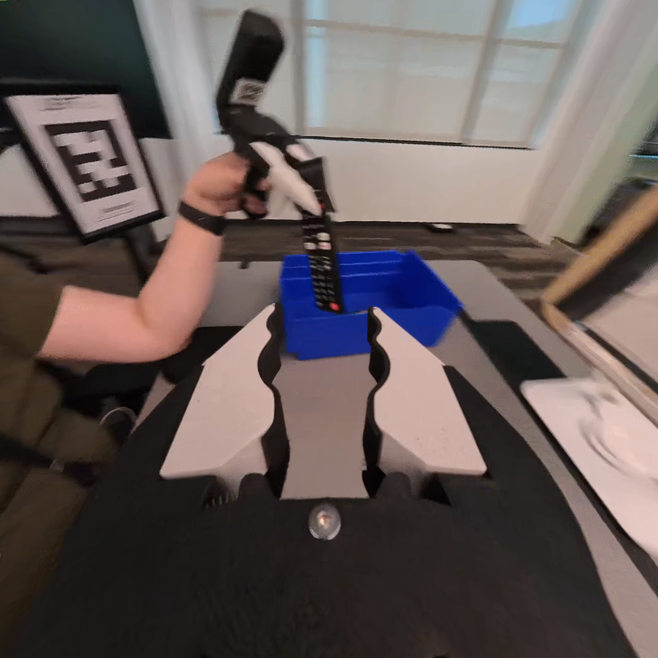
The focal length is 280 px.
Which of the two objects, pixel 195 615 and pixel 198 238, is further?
pixel 198 238

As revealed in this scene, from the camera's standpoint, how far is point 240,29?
0.256 meters

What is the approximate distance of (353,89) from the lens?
2293 mm

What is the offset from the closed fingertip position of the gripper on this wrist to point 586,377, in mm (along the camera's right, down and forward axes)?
(453, 99, 331)

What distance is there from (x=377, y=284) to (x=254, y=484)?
608mm

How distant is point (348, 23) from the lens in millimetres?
2053

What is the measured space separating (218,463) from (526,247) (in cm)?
347.2

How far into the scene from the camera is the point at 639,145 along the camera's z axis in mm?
2370

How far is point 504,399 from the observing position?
44.2 centimetres

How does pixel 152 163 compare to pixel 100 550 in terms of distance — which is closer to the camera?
pixel 100 550

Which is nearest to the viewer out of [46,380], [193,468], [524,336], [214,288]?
[193,468]

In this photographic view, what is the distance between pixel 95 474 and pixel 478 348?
2.078 feet

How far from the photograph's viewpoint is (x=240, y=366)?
92 millimetres

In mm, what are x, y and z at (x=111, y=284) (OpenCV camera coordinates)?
(-1490, -306, 1892)

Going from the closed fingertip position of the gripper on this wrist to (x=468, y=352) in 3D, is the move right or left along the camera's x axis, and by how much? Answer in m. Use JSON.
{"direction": "right", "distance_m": 0.264}

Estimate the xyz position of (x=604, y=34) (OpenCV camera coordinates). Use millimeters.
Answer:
(2177, -2326, 2180)

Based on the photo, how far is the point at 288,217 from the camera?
9.357 ft

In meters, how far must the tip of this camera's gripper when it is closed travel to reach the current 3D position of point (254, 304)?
0.477

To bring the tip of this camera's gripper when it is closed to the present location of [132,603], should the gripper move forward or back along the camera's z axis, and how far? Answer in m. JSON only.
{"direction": "back", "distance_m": 0.112}

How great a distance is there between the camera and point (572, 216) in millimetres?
2836

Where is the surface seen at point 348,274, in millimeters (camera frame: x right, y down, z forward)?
(43, -120, 608)

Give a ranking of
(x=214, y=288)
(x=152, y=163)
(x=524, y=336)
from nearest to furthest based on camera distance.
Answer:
1. (x=524, y=336)
2. (x=214, y=288)
3. (x=152, y=163)

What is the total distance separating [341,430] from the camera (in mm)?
388

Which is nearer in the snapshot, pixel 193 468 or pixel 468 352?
pixel 193 468

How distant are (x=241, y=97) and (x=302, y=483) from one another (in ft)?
1.470

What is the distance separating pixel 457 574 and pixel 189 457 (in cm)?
5.8

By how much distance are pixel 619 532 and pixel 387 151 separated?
9.596ft
